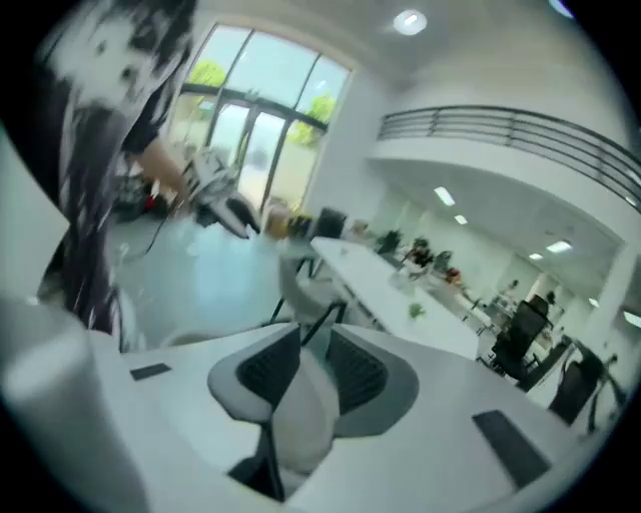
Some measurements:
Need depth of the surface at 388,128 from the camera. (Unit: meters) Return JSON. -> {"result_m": 3.369}
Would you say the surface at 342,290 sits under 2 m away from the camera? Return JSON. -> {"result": true}
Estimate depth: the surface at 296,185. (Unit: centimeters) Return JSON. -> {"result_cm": 391.8}
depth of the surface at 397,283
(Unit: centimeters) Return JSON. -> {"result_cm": 83.5}
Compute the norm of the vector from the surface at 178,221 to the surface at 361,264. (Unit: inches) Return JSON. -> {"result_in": 142.2}
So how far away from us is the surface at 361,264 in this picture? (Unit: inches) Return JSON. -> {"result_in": 41.2}
